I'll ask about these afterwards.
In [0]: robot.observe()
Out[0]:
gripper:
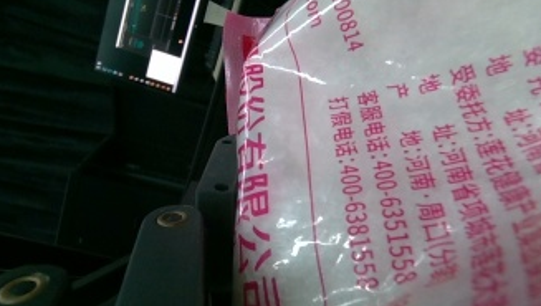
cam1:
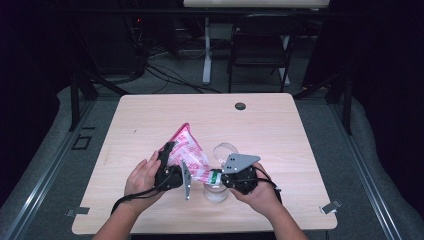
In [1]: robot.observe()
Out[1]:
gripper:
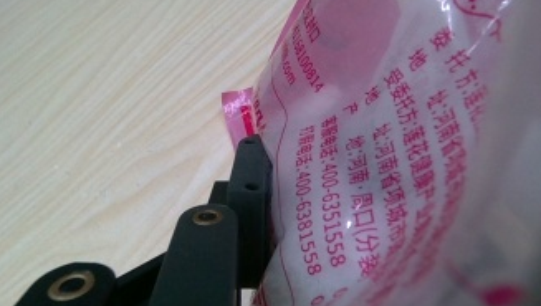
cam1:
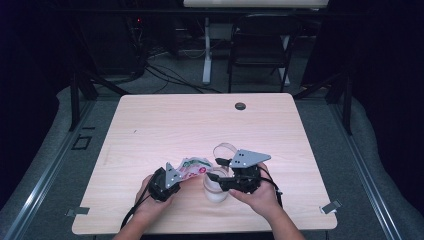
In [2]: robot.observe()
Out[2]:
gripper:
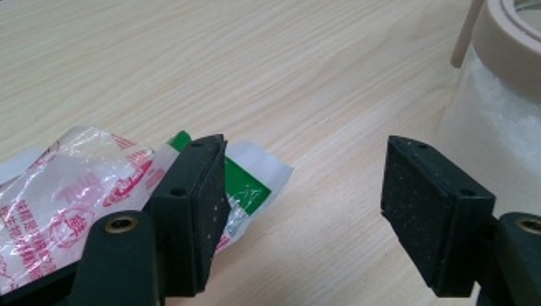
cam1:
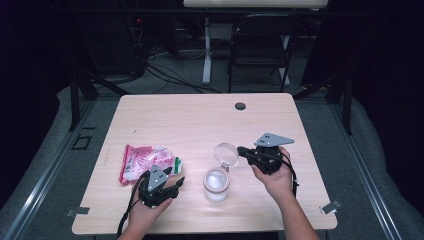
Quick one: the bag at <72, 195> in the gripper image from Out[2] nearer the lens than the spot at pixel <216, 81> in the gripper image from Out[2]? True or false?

true

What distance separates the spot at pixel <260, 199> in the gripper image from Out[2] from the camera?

The z-distance from the camera to the spot at pixel <260, 199> in the gripper image from Out[2] is 5.1 in.

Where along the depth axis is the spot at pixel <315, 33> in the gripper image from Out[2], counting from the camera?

The camera depth at the spot at pixel <315, 33> in the gripper image from Out[2] is 11.7 in.

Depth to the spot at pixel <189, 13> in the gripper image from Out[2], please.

Seen from the camera, the spot at pixel <189, 13> in the gripper image from Out[2] lies at a depth of 13.3 in.

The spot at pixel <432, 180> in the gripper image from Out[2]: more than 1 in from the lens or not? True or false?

true

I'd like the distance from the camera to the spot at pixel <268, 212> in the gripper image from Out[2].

The estimated depth of the spot at pixel <268, 212> in the gripper image from Out[2] from the camera is 7.4 in.

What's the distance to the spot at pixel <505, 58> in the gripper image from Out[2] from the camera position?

The spot at pixel <505, 58> in the gripper image from Out[2] appears at a camera distance of 4.7 in.

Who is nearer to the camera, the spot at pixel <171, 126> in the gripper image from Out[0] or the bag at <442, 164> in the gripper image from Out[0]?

Between the spot at pixel <171, 126> in the gripper image from Out[0] and the bag at <442, 164> in the gripper image from Out[0], the one that comes first in depth is the bag at <442, 164> in the gripper image from Out[0].

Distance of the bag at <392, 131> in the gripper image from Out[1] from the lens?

The bag at <392, 131> in the gripper image from Out[1] appears at a camera distance of 2.9 in.

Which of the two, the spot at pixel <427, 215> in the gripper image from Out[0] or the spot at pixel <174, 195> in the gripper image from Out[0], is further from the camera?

Of the spot at pixel <427, 215> in the gripper image from Out[0] and the spot at pixel <174, 195> in the gripper image from Out[0], the more remote from the camera is the spot at pixel <174, 195> in the gripper image from Out[0].

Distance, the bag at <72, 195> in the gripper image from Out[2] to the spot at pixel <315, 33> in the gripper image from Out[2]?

In the real scene, the bag at <72, 195> in the gripper image from Out[2] and the spot at pixel <315, 33> in the gripper image from Out[2] are separated by 8.6 in, point to point.

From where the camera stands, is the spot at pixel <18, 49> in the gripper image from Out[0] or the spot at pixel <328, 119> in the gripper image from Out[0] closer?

Of the spot at pixel <328, 119> in the gripper image from Out[0] and the spot at pixel <18, 49> in the gripper image from Out[0], the one nearer the lens is the spot at pixel <328, 119> in the gripper image from Out[0].

